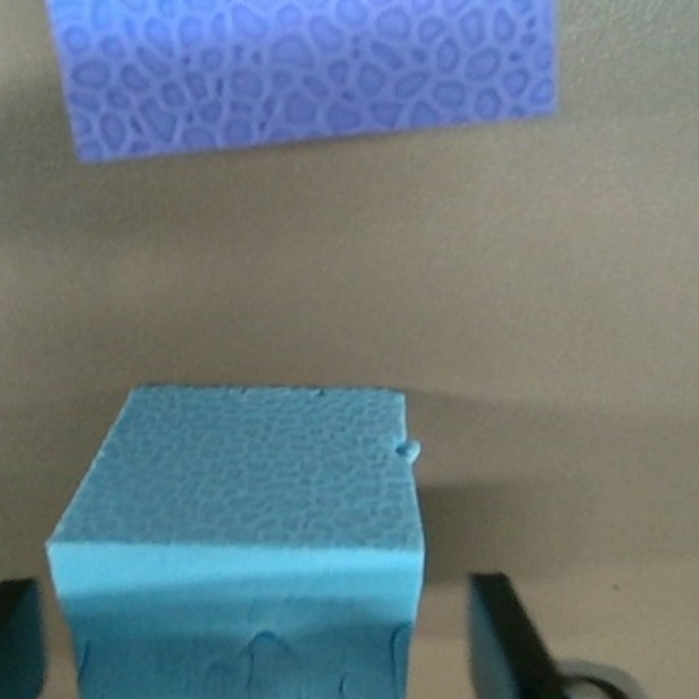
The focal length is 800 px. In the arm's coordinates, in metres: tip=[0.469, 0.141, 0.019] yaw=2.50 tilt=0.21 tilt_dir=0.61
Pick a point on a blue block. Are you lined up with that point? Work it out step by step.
Blue block: at (238, 538)
Where the gripper would land: (258, 609)
Gap right in the image ≈ 0.002 m
Gap up in the image ≈ 0.038 m
Image right, in the arm's axes = (cos(yaw), sin(yaw)) = (cos(2.50), sin(2.50)) = (-0.801, 0.598)
Image up, in the arm's axes = (-sin(yaw), cos(yaw)) = (-0.598, -0.801)
Move = gap right × image right + gap up × image up = 0.002 × (-0.801, 0.598) + 0.038 × (-0.598, -0.801) = (-0.024, -0.029) m
Goal = tip + move = (0.469, 0.141) + (-0.024, -0.029) = (0.445, 0.112) m
Distance to move = √((-0.024)² + (-0.029)²) = 0.038 m
Lined up (within 0.02 m)? 0.038 ≥ 0.02, so no
